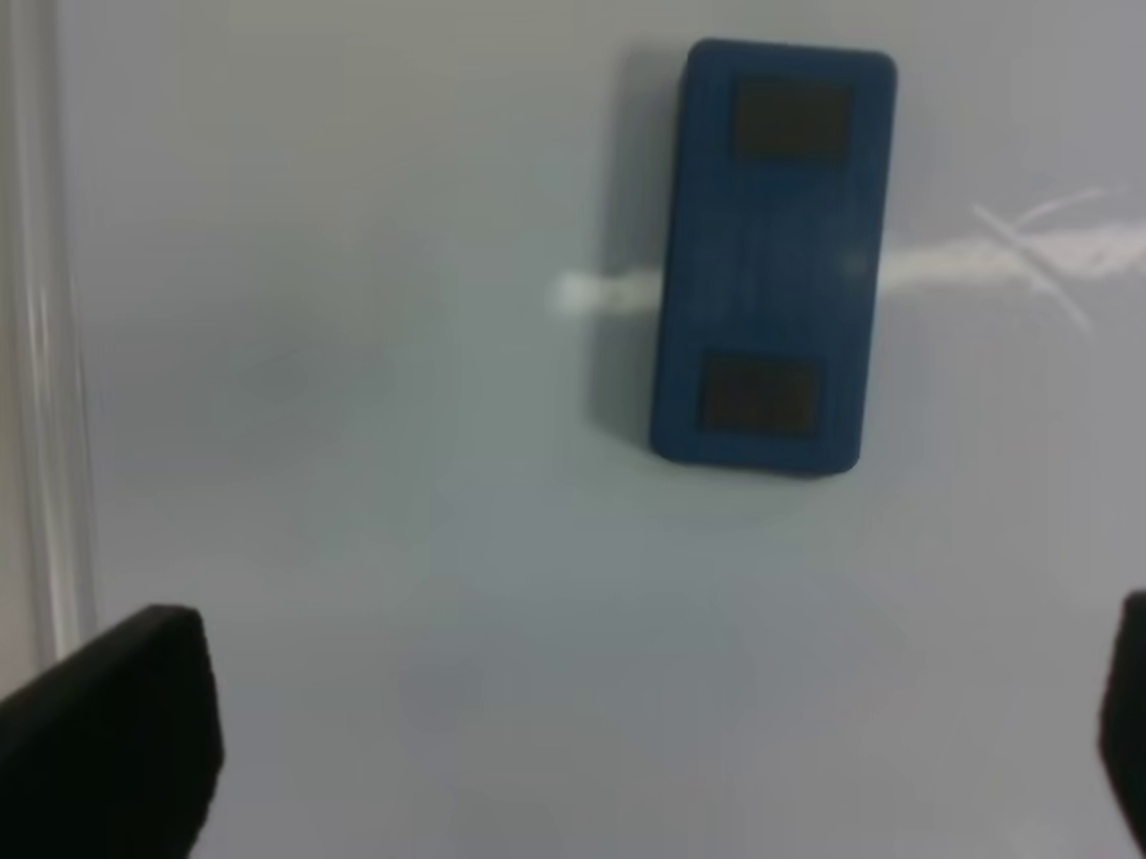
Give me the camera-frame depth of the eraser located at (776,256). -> 11 inches
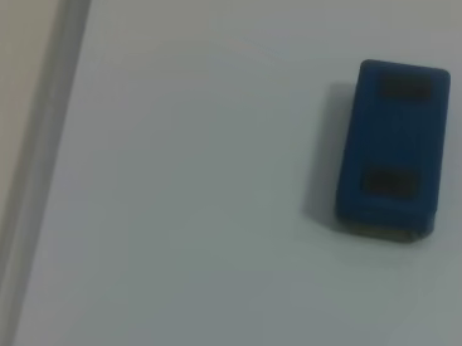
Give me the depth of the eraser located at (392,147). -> 17 inches
